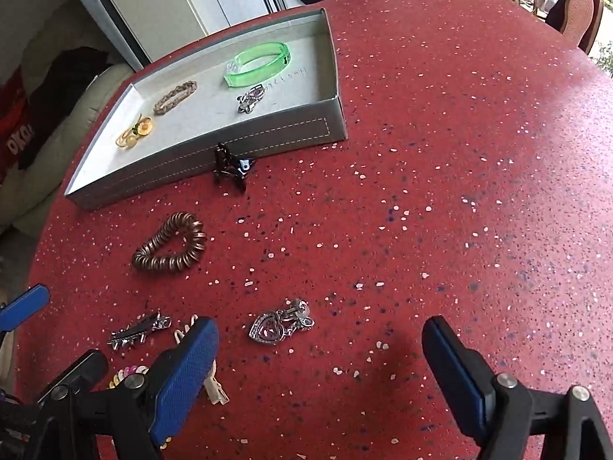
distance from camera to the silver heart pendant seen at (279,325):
14 cm.
